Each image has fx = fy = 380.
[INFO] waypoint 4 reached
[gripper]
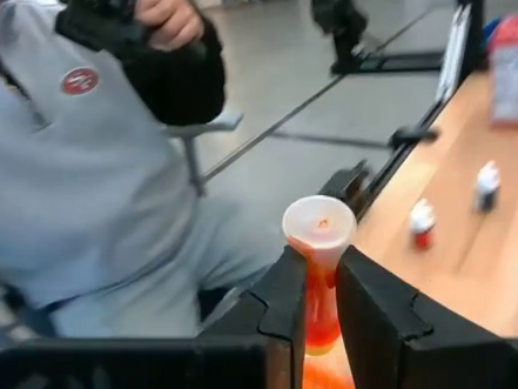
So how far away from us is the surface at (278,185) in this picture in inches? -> 83.4 inches
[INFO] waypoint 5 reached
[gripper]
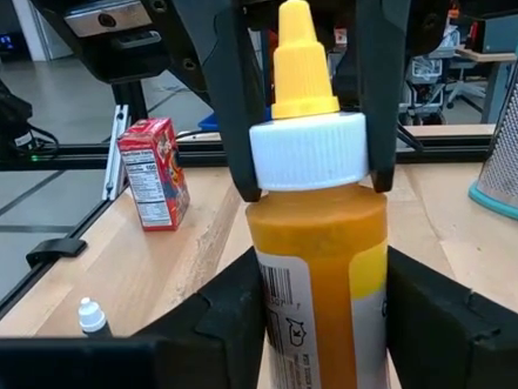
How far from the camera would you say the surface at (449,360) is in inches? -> 2.5 inches
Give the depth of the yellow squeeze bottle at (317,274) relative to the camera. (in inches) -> 3.2 inches
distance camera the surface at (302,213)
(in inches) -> 3.2 inches
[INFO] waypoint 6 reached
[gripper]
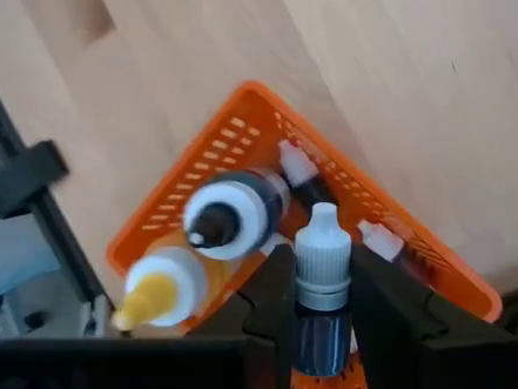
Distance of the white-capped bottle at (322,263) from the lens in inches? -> 3.6 inches
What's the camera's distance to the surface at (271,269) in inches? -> 3.4 inches
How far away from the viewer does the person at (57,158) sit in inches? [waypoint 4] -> 25.1 inches
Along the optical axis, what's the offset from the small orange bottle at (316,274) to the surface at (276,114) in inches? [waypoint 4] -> 113.2 inches
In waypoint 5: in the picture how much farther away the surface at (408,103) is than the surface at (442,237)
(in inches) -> 67.2 inches
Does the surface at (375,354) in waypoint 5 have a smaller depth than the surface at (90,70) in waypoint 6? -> yes
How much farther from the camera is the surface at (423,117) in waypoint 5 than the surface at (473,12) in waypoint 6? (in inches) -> 75.4 inches
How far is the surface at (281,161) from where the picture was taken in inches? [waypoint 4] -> 91.7 inches
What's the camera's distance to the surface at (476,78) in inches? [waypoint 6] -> 8.2 inches
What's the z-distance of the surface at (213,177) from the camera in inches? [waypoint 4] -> 95.3 inches
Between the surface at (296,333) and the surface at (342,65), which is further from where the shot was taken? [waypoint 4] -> the surface at (342,65)
